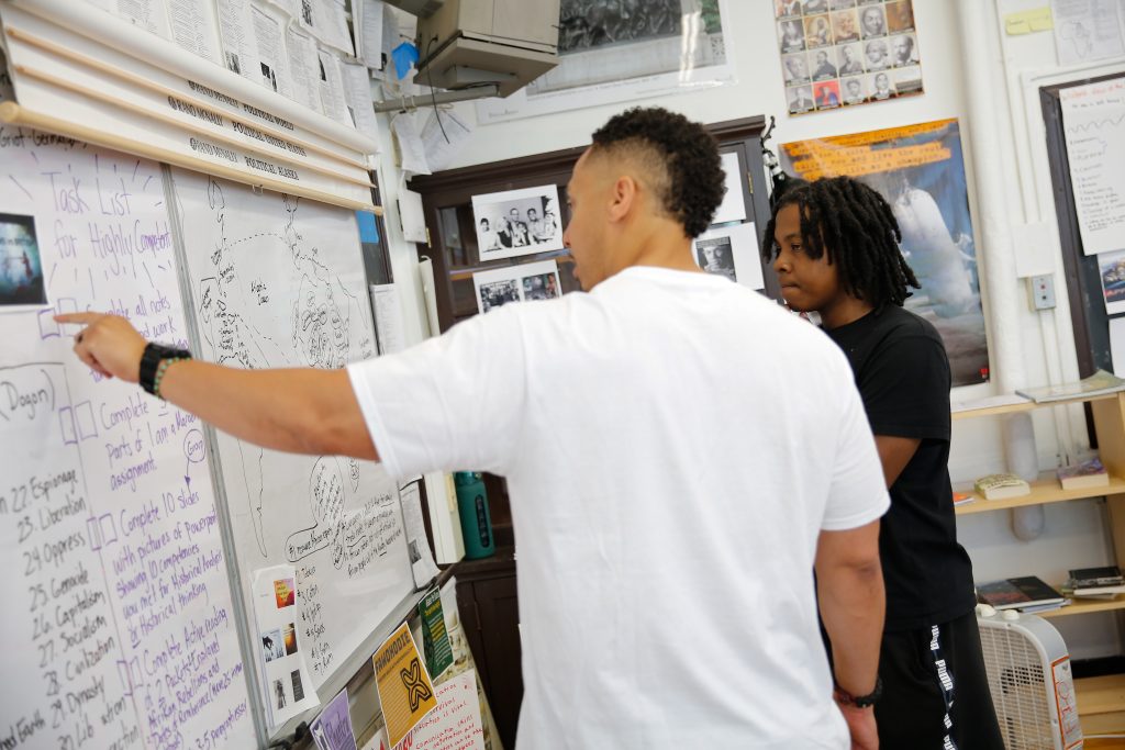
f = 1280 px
The camera sees pixel <444, 266> at a depth of 4.0m.
Straight-line distance, the black t-shirt at <924, 480> to the teal water bottle at <474, 514>: 1.7m.
The distance from the camera to the black t-shirt at <924, 480> is 2.4m.
From the lens, the book on shelf at <1018, 594> is about 3.8m away.
